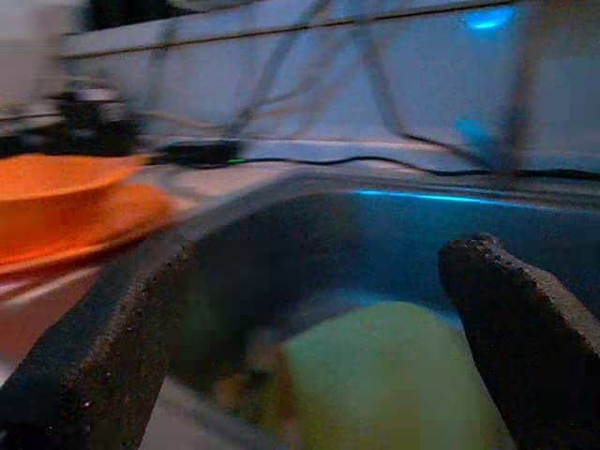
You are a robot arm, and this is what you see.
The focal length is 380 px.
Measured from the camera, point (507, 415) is 3.0 inches away.
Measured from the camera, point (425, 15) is 17.6 inches away.
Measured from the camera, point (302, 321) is 17.3 inches away.
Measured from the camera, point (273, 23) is 20.7 inches away.
